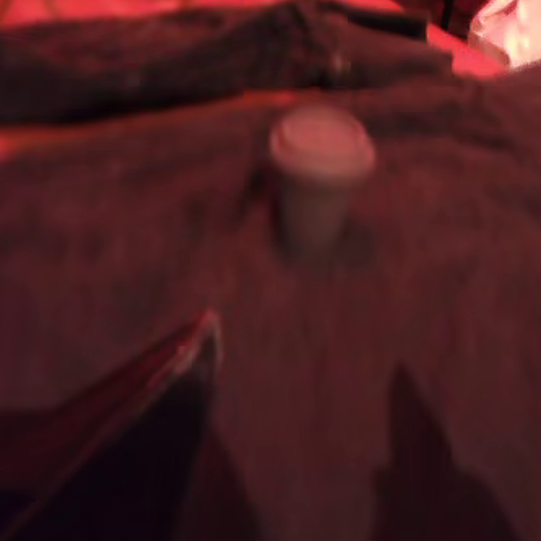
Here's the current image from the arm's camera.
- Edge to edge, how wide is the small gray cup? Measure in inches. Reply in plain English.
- Close to 1.2 inches.
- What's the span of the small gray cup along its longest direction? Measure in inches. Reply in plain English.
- Estimated 2.0 inches.
